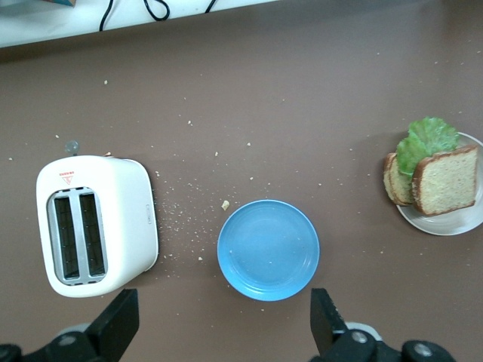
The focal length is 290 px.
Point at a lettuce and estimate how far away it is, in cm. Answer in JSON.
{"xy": [426, 139], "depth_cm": 51.7}
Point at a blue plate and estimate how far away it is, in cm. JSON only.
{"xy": [269, 249], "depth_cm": 58.4}
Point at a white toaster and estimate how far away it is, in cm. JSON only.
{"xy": [97, 225], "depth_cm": 46.3}
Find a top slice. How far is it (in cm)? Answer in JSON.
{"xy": [445, 181], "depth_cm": 50.7}
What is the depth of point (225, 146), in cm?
59.4
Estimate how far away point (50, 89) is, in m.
0.616
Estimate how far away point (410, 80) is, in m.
0.571
